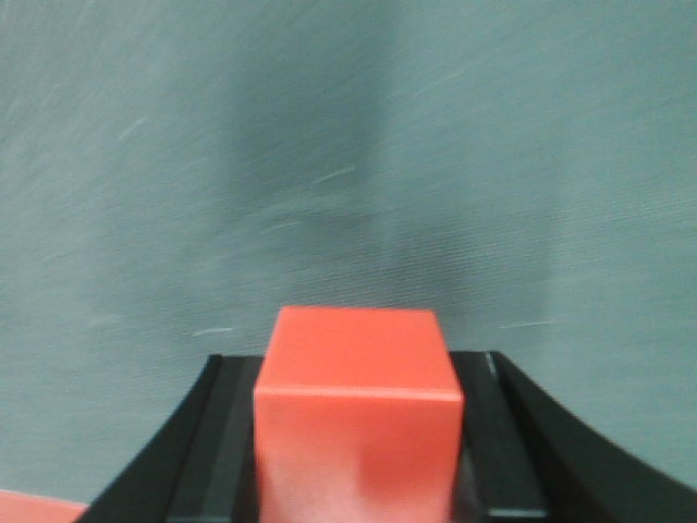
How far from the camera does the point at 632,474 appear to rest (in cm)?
7.6

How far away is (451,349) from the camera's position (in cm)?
18.9

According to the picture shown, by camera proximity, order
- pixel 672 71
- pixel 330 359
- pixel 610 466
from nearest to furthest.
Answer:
pixel 610 466
pixel 330 359
pixel 672 71

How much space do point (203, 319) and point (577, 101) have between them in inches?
5.95

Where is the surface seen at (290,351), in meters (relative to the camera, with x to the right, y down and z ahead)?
(-0.011, 0.020, 0.101)

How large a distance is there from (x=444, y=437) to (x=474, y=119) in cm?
12.6

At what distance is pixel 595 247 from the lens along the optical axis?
18.8 centimetres

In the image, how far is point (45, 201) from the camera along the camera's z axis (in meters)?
0.193

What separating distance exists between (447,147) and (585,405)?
10.2 cm

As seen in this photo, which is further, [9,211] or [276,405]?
[9,211]

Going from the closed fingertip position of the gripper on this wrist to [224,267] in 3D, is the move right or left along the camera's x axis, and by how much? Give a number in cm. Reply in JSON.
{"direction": "left", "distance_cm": 4.4}

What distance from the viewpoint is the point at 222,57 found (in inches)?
7.48

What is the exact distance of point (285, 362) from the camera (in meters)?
0.096

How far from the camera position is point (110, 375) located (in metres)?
0.193

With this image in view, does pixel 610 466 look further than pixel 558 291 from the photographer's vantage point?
No

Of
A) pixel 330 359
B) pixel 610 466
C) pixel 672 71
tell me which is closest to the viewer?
pixel 610 466

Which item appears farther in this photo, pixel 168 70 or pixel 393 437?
pixel 168 70

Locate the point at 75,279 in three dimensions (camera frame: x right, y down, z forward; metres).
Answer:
(-0.095, 0.012, 0.189)

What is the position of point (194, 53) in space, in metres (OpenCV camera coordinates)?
(-0.054, -0.067, 0.191)

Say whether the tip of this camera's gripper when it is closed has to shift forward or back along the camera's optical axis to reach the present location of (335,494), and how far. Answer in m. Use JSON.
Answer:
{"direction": "back", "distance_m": 0.028}

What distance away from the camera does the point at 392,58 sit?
0.617 feet

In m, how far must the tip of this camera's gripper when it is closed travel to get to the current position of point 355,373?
0.027

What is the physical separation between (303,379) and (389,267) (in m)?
0.101

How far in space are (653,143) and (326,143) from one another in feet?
0.369

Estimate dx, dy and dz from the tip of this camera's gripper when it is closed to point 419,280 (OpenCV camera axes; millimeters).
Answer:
(25, -17, 68)

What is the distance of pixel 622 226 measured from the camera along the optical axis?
0.188 m

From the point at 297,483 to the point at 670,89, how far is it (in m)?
0.177
